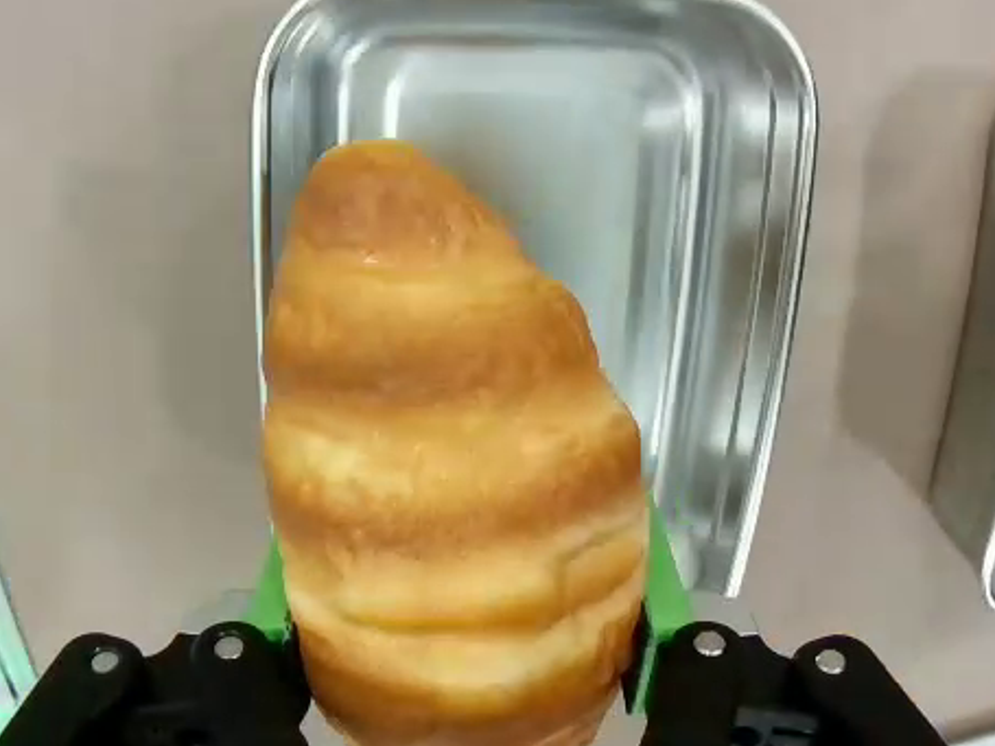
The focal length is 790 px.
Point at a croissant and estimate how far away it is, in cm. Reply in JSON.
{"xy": [449, 473], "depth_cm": 9.2}
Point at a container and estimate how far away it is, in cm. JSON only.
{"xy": [729, 276], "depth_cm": 20.8}
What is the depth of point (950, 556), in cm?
27.8
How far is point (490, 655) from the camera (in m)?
0.095
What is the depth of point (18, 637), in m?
0.434
